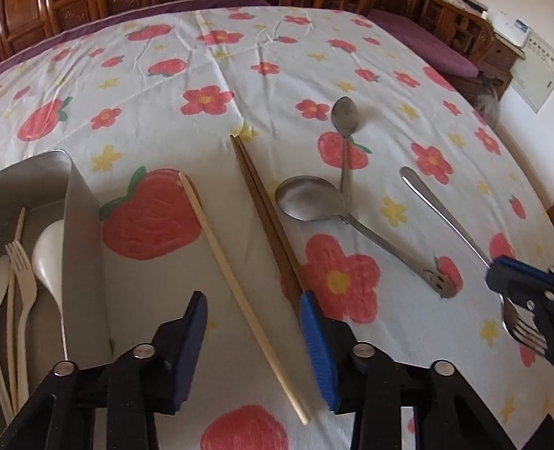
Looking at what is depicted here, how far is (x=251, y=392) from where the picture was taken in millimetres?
138

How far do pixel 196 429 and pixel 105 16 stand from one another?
4.194 ft

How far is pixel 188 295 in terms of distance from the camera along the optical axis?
161 mm

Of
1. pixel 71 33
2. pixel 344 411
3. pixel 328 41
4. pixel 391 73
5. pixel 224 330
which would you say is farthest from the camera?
pixel 71 33

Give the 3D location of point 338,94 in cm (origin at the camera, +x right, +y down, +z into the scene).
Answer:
(7.3, -15.0, 29.1)

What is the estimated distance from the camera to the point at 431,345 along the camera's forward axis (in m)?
0.163

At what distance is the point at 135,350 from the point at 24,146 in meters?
0.302

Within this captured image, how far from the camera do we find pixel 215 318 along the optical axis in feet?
0.514

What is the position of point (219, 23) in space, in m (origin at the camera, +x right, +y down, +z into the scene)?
(-0.091, -0.350, 0.381)

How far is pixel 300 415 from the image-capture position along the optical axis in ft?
0.437

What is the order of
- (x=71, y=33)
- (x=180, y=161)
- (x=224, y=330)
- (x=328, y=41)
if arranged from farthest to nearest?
1. (x=71, y=33)
2. (x=328, y=41)
3. (x=180, y=161)
4. (x=224, y=330)

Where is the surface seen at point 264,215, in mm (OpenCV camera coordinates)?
(-9, -7, 196)

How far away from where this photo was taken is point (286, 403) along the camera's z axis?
0.449 feet

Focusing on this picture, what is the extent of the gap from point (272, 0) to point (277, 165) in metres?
0.953

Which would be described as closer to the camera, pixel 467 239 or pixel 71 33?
pixel 467 239

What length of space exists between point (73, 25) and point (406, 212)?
4.227 ft

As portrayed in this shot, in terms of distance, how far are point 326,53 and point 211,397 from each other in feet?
1.402

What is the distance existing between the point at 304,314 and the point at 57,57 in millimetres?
565

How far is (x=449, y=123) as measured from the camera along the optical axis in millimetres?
309

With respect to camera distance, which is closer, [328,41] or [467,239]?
[467,239]

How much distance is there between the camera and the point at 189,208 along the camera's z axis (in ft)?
0.632

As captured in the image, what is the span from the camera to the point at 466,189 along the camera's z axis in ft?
0.809

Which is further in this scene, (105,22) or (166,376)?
(105,22)
